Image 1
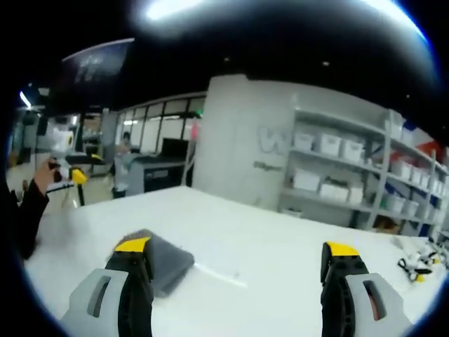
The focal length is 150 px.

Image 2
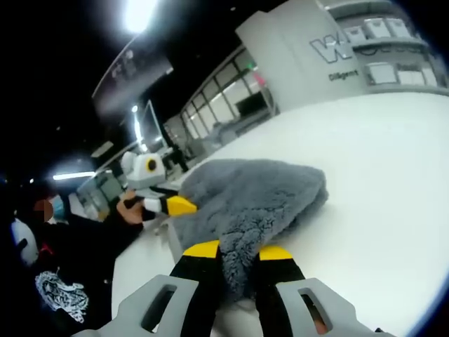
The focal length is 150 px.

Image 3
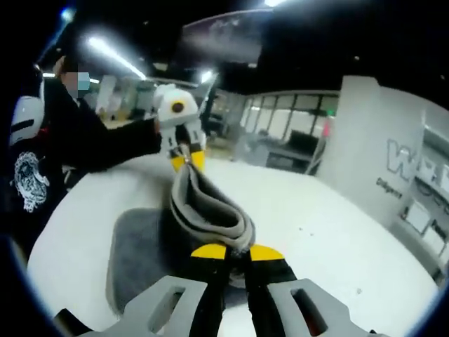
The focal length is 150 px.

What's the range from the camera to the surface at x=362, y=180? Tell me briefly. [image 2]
Its depth is about 0.14 meters.
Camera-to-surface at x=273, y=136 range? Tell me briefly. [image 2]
Maybe 0.51 meters.
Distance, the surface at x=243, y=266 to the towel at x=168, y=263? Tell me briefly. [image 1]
I'd say 0.22 meters.
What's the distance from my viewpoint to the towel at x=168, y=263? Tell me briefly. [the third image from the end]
Maybe 0.28 meters.
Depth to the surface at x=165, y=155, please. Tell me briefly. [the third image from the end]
I'd estimate 3.72 meters.
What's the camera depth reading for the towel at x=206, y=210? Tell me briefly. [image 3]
Around 0.14 meters.
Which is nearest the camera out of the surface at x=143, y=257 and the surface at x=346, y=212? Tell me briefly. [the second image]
The surface at x=346, y=212, by the look of it.
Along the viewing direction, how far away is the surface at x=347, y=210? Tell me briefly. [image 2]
Looks like 0.12 meters.
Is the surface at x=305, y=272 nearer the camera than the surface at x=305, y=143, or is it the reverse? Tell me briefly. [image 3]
Should be the surface at x=305, y=272.
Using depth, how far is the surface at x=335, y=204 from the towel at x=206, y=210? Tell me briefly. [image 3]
I get 0.68 meters.
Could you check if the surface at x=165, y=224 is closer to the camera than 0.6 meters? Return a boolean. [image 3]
True
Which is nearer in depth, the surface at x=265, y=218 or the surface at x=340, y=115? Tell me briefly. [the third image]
The surface at x=265, y=218 is nearer the lens.
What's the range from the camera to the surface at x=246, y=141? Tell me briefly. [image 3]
Roughly 2.60 meters.
